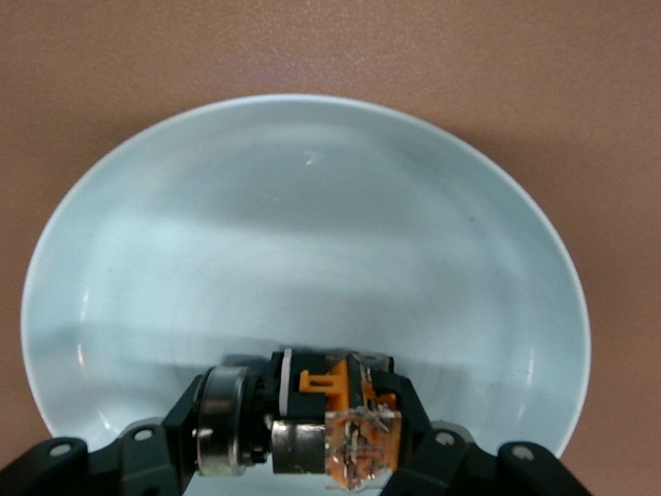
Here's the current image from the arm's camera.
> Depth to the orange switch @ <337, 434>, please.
I'd say 12.0 centimeters.
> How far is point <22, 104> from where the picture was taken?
12.4 centimeters or so.
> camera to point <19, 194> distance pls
Roughly 13.4 centimeters.
